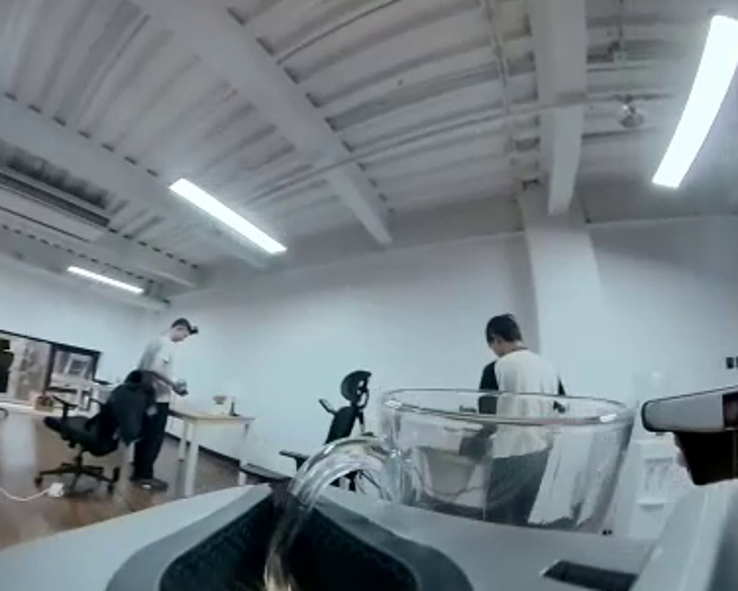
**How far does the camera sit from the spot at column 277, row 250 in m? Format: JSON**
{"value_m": 2.7}

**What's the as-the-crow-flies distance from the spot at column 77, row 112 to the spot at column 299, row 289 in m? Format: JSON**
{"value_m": 2.9}

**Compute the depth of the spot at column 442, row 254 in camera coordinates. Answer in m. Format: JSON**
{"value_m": 3.0}

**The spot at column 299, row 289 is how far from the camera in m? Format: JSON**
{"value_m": 3.6}

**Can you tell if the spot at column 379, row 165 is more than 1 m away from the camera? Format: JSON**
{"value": true}

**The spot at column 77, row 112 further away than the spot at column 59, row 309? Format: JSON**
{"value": false}

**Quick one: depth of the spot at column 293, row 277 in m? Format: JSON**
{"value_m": 3.6}

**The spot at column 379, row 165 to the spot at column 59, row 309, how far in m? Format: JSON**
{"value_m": 5.3}

